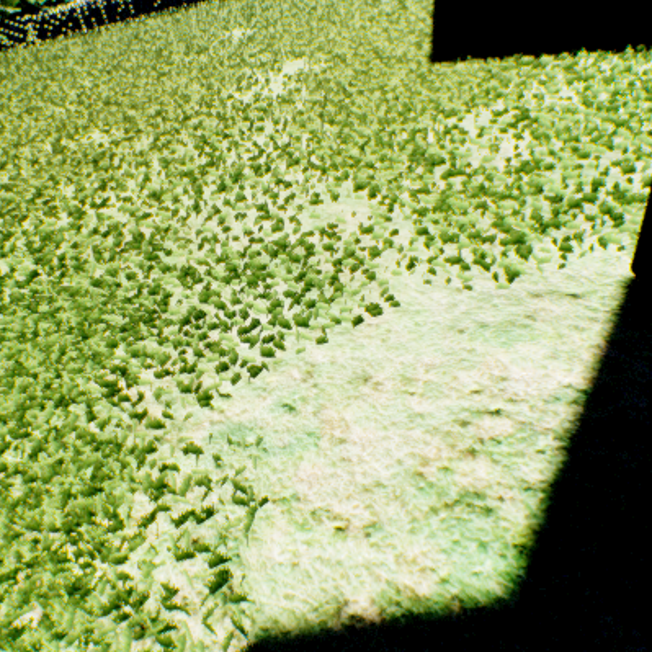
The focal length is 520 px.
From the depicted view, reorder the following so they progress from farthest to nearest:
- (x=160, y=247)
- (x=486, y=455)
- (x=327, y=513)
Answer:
(x=160, y=247)
(x=486, y=455)
(x=327, y=513)

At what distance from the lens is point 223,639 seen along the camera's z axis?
225cm

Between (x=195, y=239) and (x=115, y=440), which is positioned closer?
(x=115, y=440)

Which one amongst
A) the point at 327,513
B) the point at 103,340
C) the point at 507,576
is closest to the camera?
the point at 507,576

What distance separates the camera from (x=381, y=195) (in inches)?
207

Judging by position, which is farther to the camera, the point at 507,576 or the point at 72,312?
the point at 72,312

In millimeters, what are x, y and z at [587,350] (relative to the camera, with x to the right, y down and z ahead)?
(1553, 142, 3422)

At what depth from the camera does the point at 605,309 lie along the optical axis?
3763 mm

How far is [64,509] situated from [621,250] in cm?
422

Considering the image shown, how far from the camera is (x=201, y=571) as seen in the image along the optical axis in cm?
249

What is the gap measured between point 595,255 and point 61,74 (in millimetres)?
16683

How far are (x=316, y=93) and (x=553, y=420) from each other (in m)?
7.03

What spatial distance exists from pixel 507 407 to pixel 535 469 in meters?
0.41

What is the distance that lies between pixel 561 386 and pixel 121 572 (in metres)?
2.56

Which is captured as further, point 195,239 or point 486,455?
point 195,239

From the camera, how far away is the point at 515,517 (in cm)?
259

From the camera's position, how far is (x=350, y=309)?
3886 mm

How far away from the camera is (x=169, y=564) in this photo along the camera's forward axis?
2.53m

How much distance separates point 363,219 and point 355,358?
194 centimetres

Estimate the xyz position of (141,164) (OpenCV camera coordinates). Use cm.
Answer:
(-266, -233, 716)

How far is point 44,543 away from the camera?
102 inches

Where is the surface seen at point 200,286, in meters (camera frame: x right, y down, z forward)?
(-1.12, -0.35, 4.48)

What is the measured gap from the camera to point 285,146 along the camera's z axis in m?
6.80
